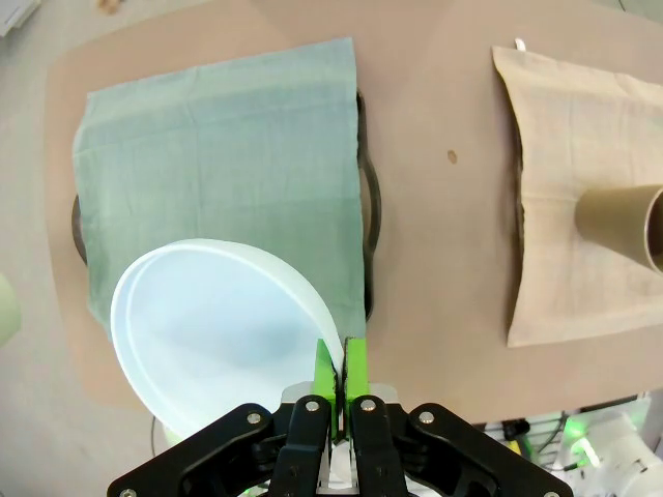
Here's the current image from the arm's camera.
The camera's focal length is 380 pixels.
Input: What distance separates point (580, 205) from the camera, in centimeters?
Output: It's roughly 39.0 cm from the lens.
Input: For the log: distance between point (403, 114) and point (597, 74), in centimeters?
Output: About 28.3 cm, straight-line.
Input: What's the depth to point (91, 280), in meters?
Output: It's roughly 0.466 m from the lens.
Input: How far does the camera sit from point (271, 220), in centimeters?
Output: It's about 43.8 cm away.
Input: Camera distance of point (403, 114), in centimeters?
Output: I'd estimate 41.3 cm.
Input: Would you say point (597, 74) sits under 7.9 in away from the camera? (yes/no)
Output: no
